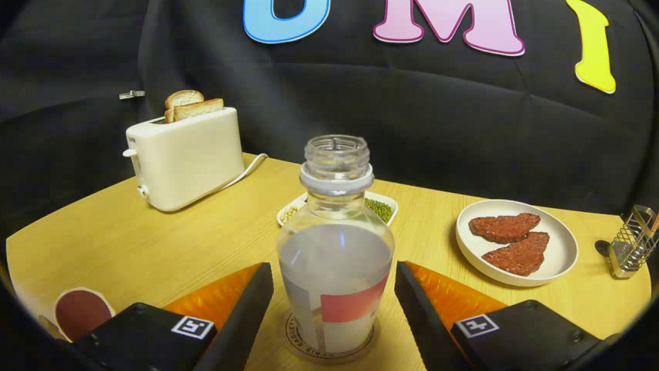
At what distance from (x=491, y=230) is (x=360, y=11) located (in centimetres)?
55.0

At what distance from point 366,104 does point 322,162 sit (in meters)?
0.476

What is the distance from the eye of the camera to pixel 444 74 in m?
0.426

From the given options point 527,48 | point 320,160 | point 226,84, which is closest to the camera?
point 320,160

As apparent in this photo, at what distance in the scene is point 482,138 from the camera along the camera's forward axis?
1.487 feet

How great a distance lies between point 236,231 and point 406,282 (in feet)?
0.889

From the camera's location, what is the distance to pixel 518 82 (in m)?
0.366

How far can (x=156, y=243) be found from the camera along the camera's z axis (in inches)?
11.95

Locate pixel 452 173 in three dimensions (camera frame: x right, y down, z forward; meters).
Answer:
(0.272, -0.027, 0.513)

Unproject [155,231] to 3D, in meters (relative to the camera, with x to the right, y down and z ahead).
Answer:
(-0.284, 0.093, 0.335)

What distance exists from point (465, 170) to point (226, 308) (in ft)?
1.773

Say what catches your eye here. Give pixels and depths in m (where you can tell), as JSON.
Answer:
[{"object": "wire holder", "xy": [636, 240]}, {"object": "white plate", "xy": [559, 255]}, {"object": "cream toaster", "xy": [187, 159], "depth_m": 0.368}, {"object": "small dish", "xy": [379, 205], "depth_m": 0.357}, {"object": "desk", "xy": [148, 247], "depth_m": 0.294}, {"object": "coaster", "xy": [302, 343], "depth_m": 0.162}]

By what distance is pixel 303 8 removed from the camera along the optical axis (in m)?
0.460

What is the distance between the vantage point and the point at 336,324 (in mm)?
122

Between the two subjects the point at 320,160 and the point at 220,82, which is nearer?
the point at 320,160

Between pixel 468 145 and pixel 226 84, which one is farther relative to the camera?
pixel 226 84

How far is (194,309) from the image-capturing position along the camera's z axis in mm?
89

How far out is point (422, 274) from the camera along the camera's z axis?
12.9cm
